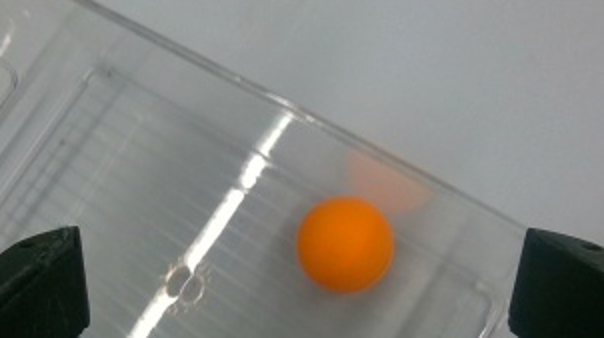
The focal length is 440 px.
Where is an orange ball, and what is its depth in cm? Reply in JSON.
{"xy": [343, 243], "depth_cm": 17.1}
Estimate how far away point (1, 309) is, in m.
0.06
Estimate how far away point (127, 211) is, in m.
0.24
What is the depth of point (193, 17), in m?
0.26
